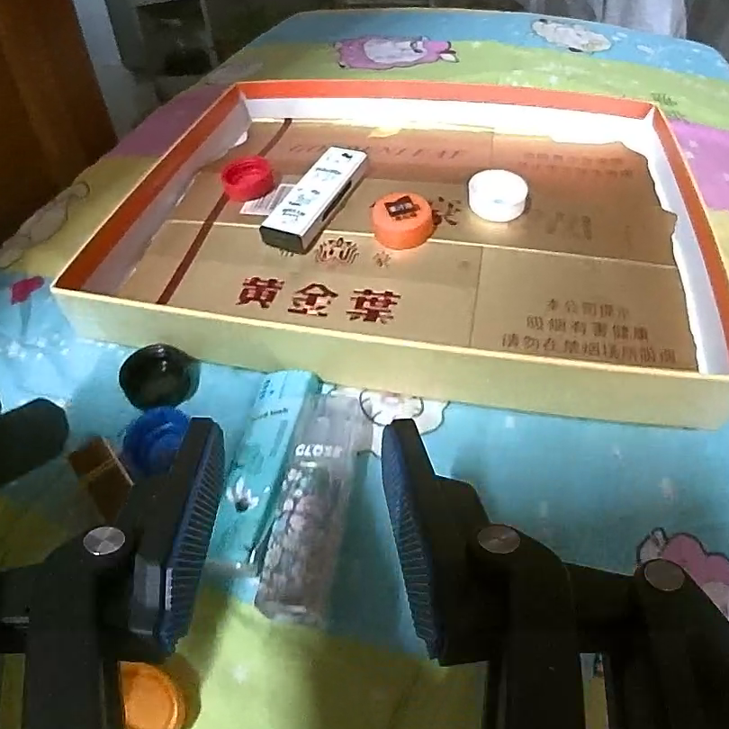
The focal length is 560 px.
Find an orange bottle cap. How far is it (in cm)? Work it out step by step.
Location: (404, 223)
Edges: (373, 224), (433, 216)
Span in the image = sqrt((433 - 373)^2 + (224 - 216)^2) = 61 px
True span: about 2.9 cm
Distance = focal length * true span / span in the image = 560 * 2.9 / 61 = 26.6 cm
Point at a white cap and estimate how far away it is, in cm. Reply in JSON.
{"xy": [494, 191], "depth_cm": 26.9}
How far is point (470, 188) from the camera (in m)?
0.279
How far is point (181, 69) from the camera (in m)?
2.121
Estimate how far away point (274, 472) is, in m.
0.183
